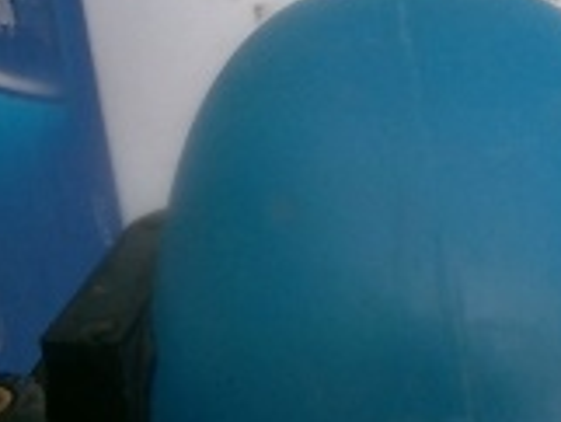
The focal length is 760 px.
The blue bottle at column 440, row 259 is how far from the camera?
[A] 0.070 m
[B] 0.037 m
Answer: A
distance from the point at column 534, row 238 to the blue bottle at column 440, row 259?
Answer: 0.010 m
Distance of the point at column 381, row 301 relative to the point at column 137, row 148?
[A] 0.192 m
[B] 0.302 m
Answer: B
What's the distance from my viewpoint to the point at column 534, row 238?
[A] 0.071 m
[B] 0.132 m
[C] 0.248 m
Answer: A
